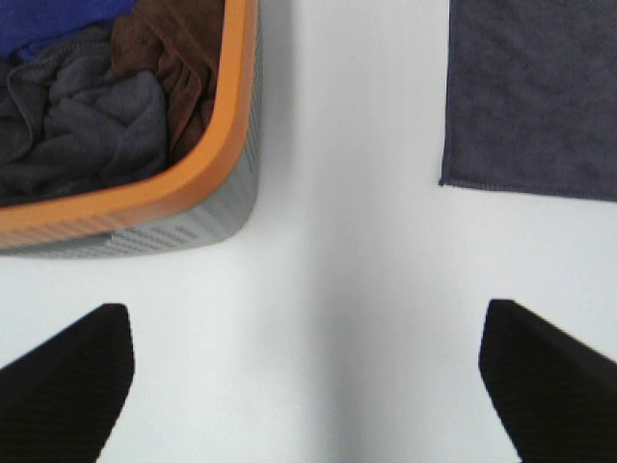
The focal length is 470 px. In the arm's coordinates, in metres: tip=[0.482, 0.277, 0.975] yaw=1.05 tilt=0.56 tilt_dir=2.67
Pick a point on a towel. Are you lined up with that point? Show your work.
Towel: pixel (170, 38)
Spot straight below the gripper: (307, 314)
Offset right in the image ≈ -0.098 m
Offset up in the image ≈ 0.186 m
Image right, in the arm's axes = (cos(yaw), sin(yaw)) = (cos(1.05), sin(1.05)) = (0.498, 0.867)
Image up, in the arm's axes = (-sin(yaw), cos(yaw)) = (-0.867, 0.498)
Move = offset right × image right + offset up × image up = -0.098 × (0.498, 0.867) + 0.186 × (-0.867, 0.498) = (-0.210, 0.008) m
Target = tip + move = (0.482, 0.277) + (-0.210, 0.008) = (0.272, 0.285) m
Length of the move = √((-0.210)² + 0.008²) = 0.210 m
Lined up (within 0.02 m)? 0.210 ≥ 0.02, so no
